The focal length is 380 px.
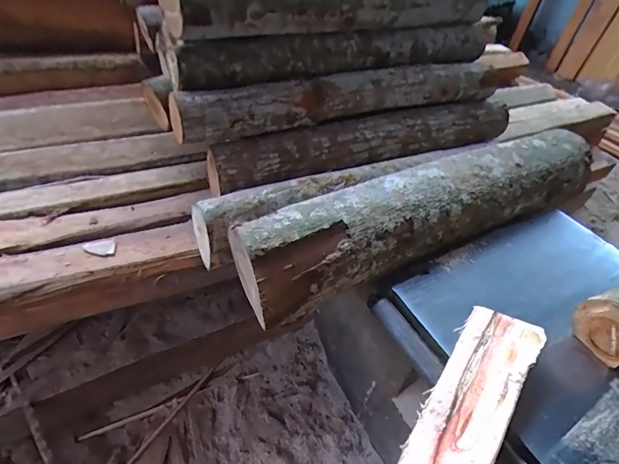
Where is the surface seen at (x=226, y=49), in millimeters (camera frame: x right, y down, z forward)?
(-207, -454, 943)

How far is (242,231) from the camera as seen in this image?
763 mm

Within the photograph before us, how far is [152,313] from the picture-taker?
48.27 inches

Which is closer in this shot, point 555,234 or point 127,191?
point 555,234

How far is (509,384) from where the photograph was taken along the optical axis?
653mm

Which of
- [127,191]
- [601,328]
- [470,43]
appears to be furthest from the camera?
[470,43]

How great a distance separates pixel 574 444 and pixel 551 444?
0.043 metres

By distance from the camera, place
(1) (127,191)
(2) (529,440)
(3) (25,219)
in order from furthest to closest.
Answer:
(1) (127,191)
(3) (25,219)
(2) (529,440)

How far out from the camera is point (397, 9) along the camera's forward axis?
113.1 centimetres

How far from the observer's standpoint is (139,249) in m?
1.003

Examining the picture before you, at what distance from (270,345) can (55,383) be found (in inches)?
26.34

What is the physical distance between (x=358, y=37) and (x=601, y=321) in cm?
94.0

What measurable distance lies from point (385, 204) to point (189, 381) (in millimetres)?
947

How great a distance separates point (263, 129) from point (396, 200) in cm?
43.4

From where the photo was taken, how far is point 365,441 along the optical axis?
4.233 ft

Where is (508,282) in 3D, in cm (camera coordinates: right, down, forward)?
(47.3, 11.9, 90.0)

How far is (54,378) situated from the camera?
3.528 feet

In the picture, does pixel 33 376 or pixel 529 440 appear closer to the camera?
pixel 529 440

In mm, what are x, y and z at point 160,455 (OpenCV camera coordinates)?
(-487, 728, 1237)

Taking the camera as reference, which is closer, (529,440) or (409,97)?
(529,440)

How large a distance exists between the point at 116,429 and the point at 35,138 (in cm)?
100.3

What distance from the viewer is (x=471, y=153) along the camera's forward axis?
1041mm

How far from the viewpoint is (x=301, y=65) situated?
1.059 meters
